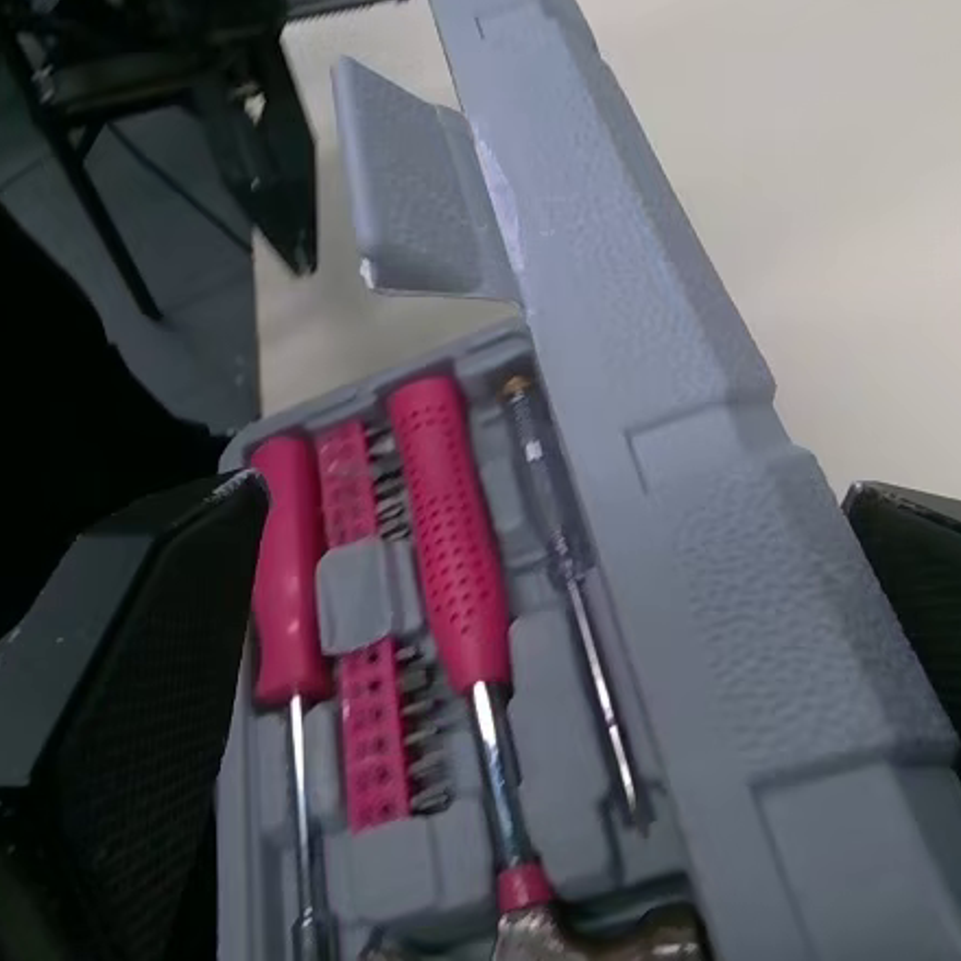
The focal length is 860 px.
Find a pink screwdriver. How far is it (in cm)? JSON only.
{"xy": [459, 562], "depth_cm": 21.8}
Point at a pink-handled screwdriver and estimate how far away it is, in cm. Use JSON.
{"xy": [293, 675], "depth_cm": 22.1}
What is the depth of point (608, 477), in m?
0.079
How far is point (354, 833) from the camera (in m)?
0.202
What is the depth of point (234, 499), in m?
0.087
